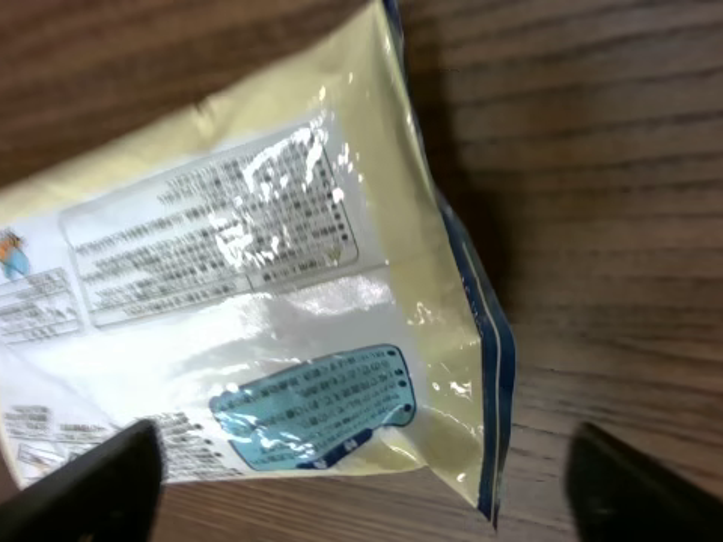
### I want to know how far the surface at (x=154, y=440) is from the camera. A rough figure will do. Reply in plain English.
It's 9 centimeters away.

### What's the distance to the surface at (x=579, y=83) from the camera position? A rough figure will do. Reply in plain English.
It's roughly 12 centimeters from the lens.

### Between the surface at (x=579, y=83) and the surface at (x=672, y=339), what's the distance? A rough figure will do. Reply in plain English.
Roughly 7 centimeters in a straight line.

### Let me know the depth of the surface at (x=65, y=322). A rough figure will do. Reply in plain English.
Somewhere near 15 centimeters.

